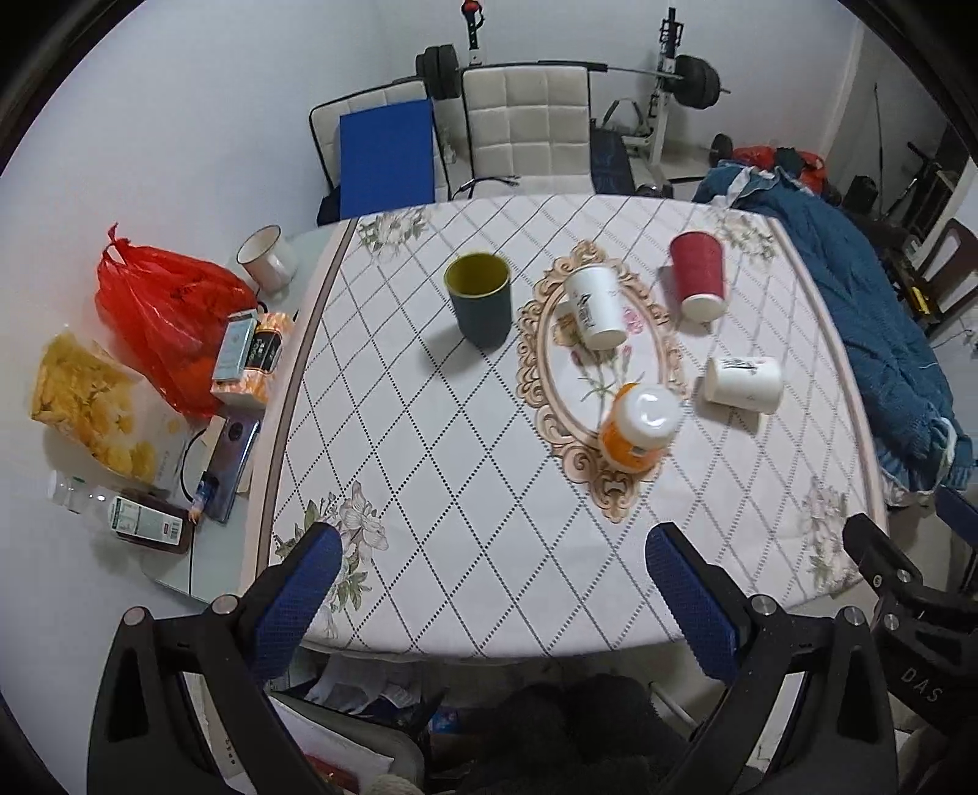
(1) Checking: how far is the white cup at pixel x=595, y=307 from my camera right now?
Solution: 42 centimetres
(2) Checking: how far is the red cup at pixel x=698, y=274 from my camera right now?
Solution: 42 centimetres
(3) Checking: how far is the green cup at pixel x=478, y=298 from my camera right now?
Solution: 38 centimetres
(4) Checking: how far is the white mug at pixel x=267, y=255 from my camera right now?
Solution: 50 centimetres
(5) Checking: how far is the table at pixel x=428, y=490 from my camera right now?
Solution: 41 centimetres
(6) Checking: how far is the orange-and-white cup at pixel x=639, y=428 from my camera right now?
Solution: 32 centimetres
